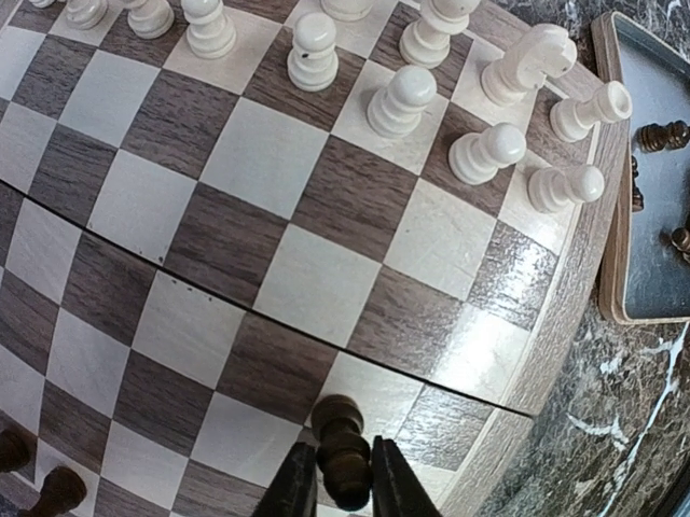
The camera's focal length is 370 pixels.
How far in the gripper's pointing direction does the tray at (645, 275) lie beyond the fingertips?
Roughly 7.3 centimetres

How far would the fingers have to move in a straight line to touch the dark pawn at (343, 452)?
Roughly 1.5 centimetres

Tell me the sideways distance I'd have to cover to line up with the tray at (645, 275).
16.4 centimetres right

